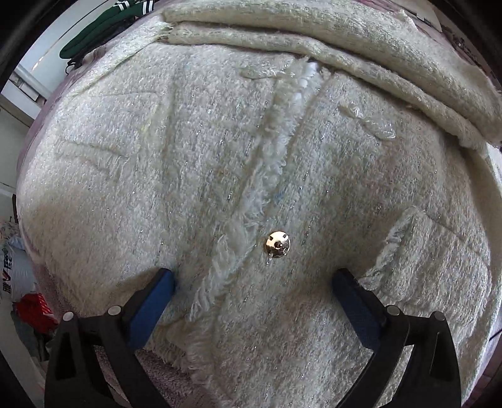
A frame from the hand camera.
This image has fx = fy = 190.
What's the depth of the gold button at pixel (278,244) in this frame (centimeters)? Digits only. 9.8
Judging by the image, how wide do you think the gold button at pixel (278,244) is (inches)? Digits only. 0.5
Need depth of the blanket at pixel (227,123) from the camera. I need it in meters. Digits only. 0.107
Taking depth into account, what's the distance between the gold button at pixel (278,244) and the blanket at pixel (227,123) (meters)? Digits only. 0.076
